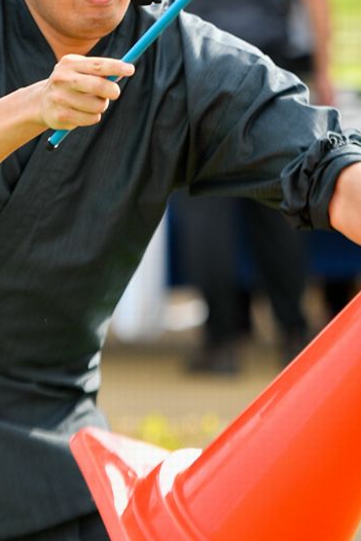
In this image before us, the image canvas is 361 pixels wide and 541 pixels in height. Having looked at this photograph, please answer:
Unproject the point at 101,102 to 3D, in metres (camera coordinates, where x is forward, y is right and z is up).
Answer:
(4.10, -0.09, 0.18)

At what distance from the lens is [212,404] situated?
13148mm

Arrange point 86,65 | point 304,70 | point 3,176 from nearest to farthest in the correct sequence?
point 86,65 < point 3,176 < point 304,70

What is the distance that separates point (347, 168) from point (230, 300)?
30.2 ft

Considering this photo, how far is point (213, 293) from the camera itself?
1386 cm

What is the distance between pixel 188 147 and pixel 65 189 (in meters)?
0.26

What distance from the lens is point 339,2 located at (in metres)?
45.6

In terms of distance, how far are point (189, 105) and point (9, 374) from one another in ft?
1.58

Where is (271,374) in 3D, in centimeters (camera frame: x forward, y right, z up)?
(1411, 34, -40)

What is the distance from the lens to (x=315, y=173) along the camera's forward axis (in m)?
4.82

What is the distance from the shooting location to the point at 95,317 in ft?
17.2

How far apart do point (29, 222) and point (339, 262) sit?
9916 millimetres

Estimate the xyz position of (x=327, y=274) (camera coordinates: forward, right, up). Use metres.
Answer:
(14.83, 0.59, -0.01)

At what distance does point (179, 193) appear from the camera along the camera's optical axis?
13662 millimetres

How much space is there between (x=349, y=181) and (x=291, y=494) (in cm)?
46

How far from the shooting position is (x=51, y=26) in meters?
4.96

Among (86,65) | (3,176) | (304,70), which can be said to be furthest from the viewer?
(304,70)

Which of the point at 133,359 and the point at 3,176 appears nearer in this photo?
the point at 3,176

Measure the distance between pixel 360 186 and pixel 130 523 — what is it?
53 cm

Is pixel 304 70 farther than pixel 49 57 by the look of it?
Yes

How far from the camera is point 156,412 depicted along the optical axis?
12.9 metres

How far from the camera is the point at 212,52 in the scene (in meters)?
5.11

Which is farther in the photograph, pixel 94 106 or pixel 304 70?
pixel 304 70
